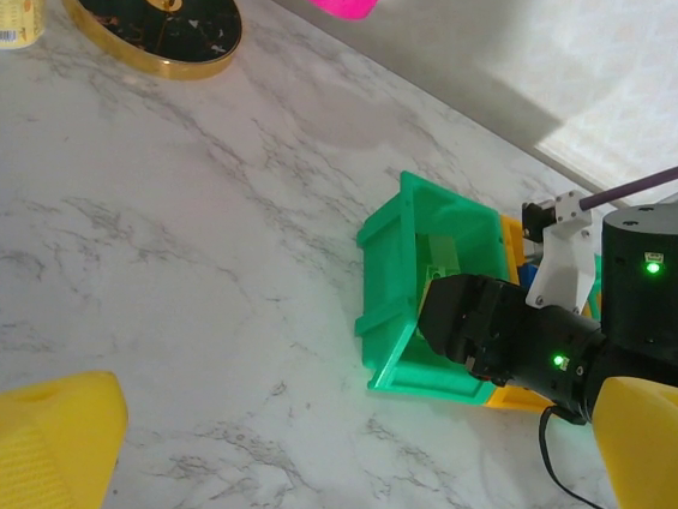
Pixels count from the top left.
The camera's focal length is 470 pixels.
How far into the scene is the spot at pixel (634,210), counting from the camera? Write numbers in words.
Nine inches
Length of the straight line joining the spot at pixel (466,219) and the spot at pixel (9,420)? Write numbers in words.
Seventeen inches
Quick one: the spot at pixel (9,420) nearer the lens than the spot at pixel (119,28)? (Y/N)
Y
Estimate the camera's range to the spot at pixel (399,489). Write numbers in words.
Fifteen inches
